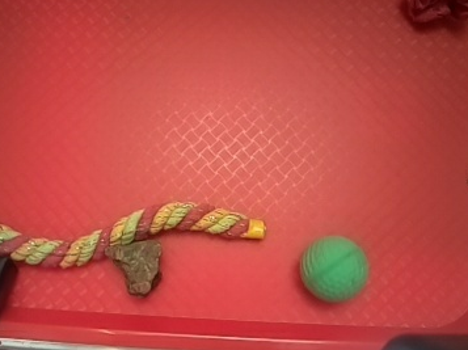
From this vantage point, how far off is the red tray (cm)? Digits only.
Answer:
30.1
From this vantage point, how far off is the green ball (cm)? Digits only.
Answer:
25.9
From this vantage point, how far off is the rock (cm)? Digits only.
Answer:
26.6
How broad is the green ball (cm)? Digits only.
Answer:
4.0
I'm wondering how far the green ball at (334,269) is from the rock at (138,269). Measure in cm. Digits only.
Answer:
11.9
